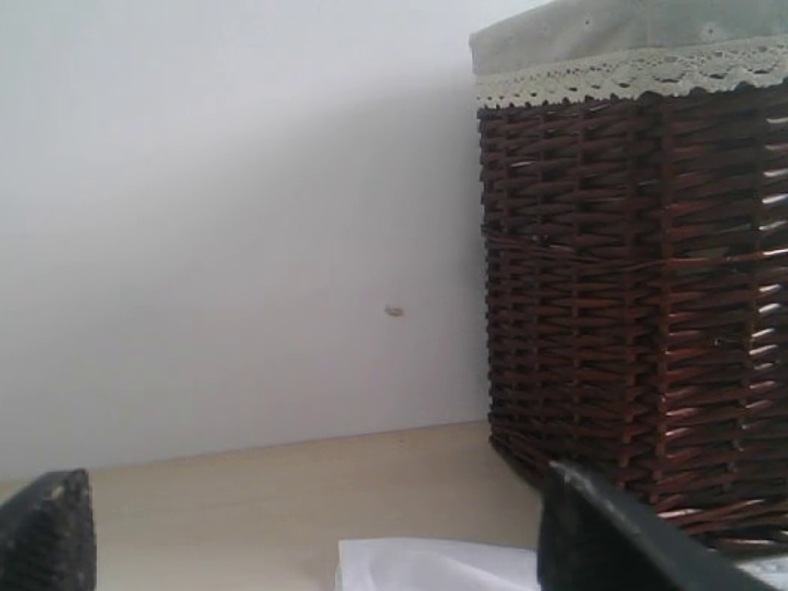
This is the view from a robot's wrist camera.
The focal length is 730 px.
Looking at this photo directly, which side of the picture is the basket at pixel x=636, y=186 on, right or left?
Right
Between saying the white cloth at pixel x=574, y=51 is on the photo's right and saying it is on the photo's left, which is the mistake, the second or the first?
The second
